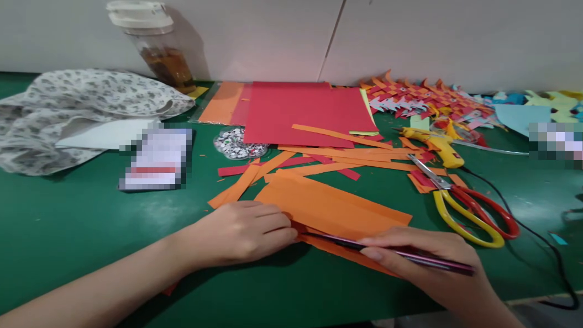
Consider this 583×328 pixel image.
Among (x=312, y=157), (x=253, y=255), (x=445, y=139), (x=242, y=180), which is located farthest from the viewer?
(x=445, y=139)

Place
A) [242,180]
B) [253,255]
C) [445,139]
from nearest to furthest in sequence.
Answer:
[253,255], [242,180], [445,139]

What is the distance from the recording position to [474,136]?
406mm

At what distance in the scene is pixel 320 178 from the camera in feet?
0.937

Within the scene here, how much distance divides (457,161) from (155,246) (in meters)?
0.478

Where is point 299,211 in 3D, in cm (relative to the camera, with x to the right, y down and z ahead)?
(1.0, 8.2, 23.0)

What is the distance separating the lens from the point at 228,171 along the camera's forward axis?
27.5 cm

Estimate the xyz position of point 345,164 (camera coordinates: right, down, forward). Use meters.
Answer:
(0.096, 0.001, 0.309)

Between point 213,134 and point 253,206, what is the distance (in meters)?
0.213

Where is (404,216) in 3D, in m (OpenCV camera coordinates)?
(0.158, 0.097, 0.252)

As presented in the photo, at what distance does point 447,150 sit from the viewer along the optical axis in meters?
0.340

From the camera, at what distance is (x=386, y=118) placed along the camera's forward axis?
417 millimetres

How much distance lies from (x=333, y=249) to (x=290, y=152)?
0.197 metres

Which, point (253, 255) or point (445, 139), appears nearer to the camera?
point (253, 255)

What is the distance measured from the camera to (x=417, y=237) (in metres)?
0.162

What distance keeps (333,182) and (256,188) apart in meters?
0.122

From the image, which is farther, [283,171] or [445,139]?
[445,139]

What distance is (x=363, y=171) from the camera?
0.306 meters

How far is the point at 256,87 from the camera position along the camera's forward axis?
1.422 feet

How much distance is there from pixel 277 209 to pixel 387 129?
34.3 centimetres

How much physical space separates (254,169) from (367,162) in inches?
8.03

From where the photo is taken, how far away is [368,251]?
0.164m

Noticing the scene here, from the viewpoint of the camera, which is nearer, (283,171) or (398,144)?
(283,171)
